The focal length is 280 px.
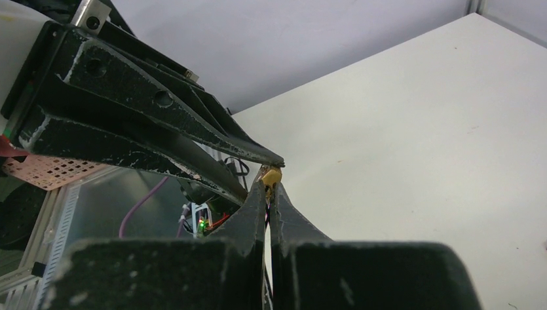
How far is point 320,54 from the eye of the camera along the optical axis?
0.762 m

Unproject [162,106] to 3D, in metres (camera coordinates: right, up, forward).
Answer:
(-0.057, 0.025, 0.144)

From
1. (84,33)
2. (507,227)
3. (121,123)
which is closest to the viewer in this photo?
(84,33)

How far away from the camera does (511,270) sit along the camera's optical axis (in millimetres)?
388

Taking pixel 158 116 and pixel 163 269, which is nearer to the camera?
pixel 163 269

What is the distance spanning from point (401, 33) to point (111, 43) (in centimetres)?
81.6

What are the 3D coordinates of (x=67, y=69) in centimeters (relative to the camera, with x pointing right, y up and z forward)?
(-8.5, 3.5, 11.5)

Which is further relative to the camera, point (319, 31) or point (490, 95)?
point (319, 31)

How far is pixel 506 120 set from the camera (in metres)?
0.526

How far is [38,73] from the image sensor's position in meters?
0.121

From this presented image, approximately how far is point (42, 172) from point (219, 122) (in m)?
0.804

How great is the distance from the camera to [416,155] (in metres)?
0.538

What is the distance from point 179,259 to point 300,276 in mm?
14

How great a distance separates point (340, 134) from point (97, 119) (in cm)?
54.2

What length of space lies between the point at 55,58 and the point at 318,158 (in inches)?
20.59

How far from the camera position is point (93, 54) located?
4.59 inches

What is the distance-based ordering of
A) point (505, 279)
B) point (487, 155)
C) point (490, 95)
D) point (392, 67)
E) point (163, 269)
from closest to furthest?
point (163, 269) < point (505, 279) < point (487, 155) < point (490, 95) < point (392, 67)

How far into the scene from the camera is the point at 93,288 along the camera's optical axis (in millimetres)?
31

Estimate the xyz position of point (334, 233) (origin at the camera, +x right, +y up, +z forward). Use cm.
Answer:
(10.7, -13.8, 49.5)

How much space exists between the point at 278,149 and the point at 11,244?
3.505 ft

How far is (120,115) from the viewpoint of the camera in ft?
0.473

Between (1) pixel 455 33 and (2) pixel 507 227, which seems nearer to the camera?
(2) pixel 507 227

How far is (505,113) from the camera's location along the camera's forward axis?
53.5cm
